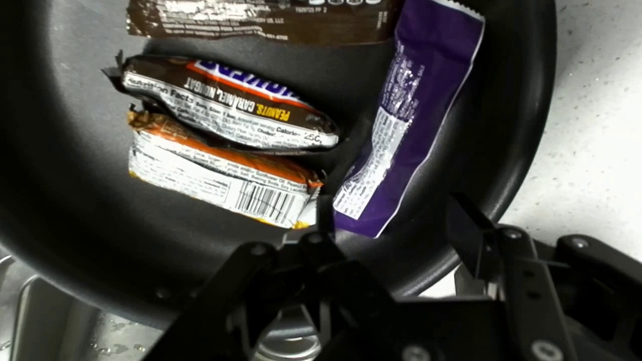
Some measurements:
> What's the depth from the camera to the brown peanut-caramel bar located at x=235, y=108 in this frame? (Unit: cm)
Approx. 19.9 cm.
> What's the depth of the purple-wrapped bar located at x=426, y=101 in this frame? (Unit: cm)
Approx. 17.9 cm.
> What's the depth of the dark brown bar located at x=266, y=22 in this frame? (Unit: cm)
Approx. 16.4 cm.
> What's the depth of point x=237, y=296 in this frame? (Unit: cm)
Approx. 9.4 cm.
